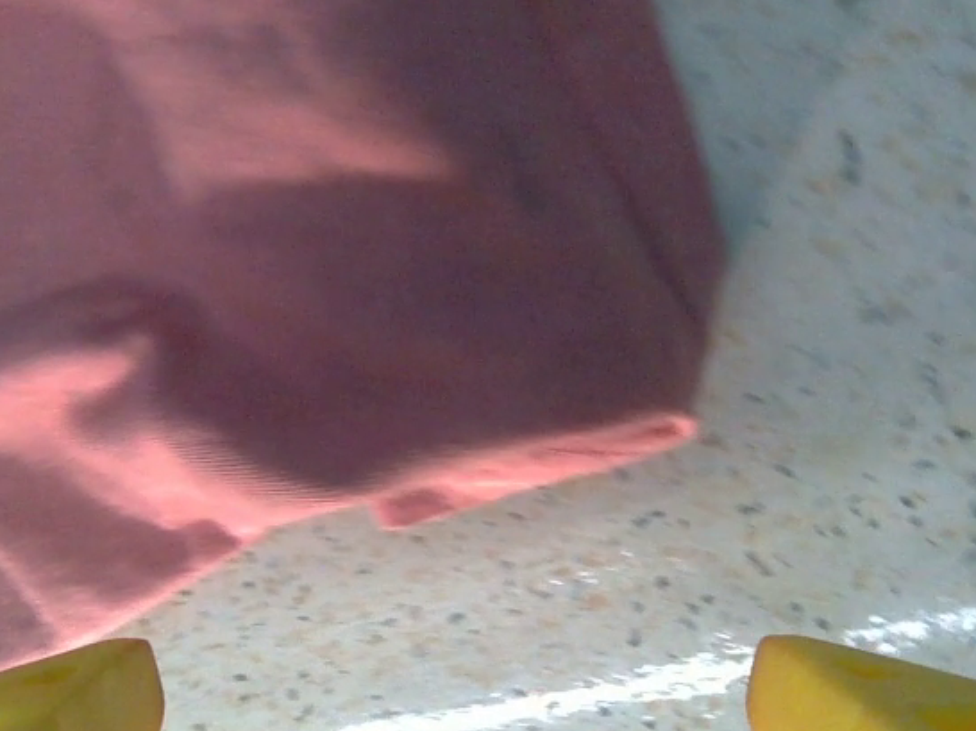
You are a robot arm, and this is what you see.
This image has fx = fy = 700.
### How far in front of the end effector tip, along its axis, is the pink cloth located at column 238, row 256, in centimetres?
Around 5.4 centimetres forward.

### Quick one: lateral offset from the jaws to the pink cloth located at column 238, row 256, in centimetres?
Best guess: 3.7 centimetres left.

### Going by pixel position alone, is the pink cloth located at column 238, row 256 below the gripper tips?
No.

